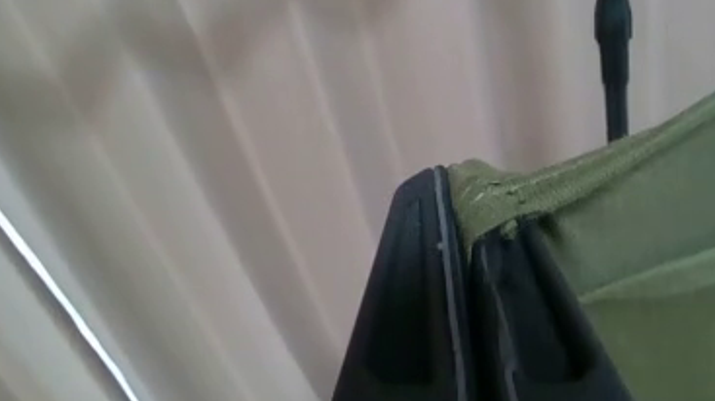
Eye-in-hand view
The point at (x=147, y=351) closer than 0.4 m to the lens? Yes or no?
no
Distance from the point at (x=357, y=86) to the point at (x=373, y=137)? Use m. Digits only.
0.075
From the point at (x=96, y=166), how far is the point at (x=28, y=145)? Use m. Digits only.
0.072
